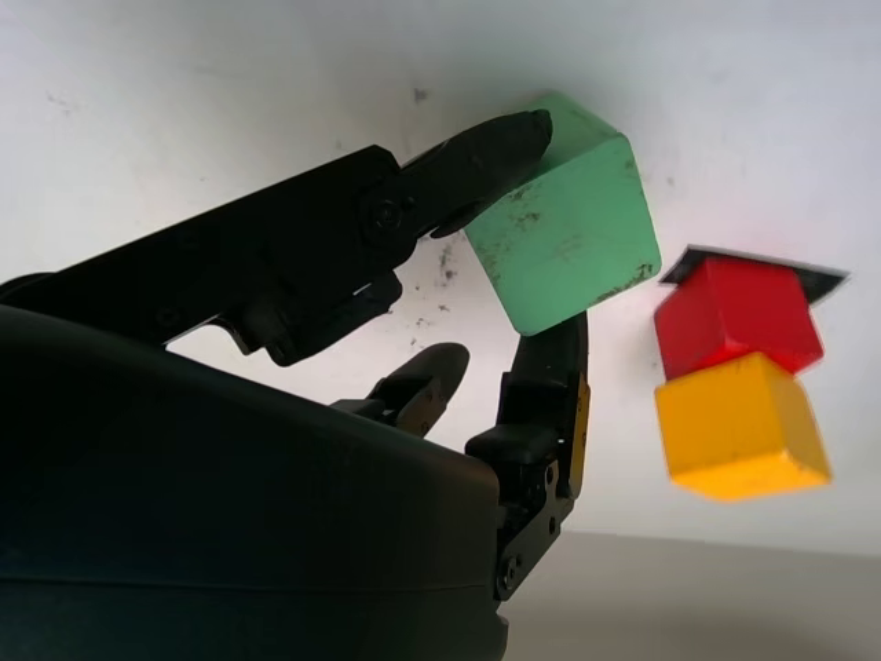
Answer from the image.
1. Given a 2.5 cm finger opening, is the yellow block at (738, 427) narrow enough?
No.
2. Going by the picture alone, is the yellow block at (738, 427) up or down from the red block at (738, 309)? One word.
Down.
3. Right or left? Which way must the red block at (738, 309) be moved for it to appear horizontally centred in the photo?
Left.
